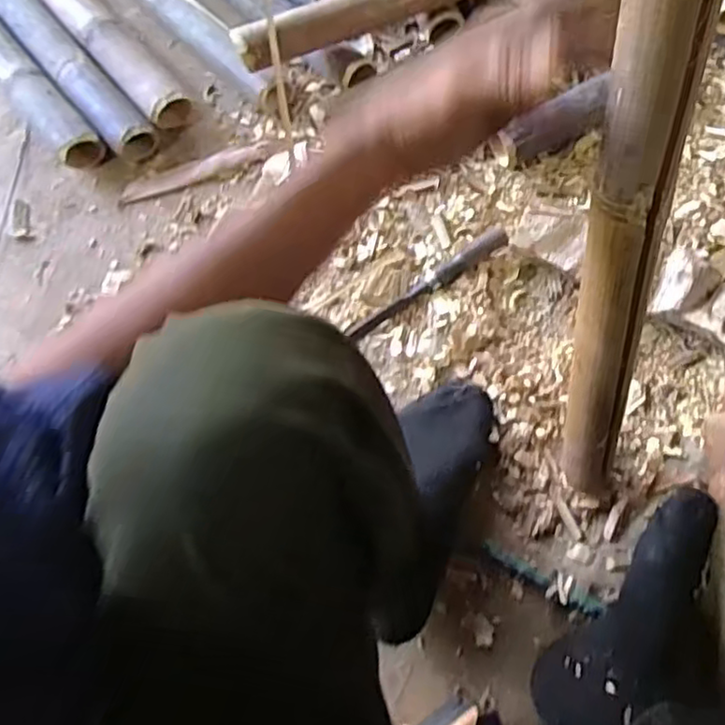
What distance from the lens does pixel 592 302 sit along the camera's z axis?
473 millimetres

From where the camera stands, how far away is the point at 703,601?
0.613 m

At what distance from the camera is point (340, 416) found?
27.9 cm

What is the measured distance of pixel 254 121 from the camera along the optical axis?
0.858m

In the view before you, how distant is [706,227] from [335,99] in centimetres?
51.7

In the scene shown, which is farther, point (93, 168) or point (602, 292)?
point (93, 168)

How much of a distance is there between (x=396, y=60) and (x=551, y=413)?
20.29 inches

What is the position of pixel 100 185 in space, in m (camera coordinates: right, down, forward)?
(-0.320, -0.232, 0.865)

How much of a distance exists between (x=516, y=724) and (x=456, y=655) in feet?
0.249

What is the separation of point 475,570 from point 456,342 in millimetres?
228

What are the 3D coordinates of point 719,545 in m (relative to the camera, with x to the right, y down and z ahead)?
(0.342, 0.170, 0.613)

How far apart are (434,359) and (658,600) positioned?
0.314 metres

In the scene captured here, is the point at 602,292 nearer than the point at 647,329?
Yes

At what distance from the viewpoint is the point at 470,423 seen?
70.8 cm

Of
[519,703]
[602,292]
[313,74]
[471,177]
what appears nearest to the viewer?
[602,292]

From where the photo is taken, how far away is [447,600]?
0.690 metres

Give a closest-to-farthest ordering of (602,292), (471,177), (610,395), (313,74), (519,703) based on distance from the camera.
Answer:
(602,292)
(610,395)
(519,703)
(471,177)
(313,74)

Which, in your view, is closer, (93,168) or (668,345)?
(668,345)

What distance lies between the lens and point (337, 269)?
0.783 m

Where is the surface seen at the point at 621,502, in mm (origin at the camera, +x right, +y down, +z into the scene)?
(270, 139, 672)

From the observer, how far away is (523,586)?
2.235 feet

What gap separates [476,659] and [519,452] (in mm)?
190

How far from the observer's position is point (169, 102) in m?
0.823
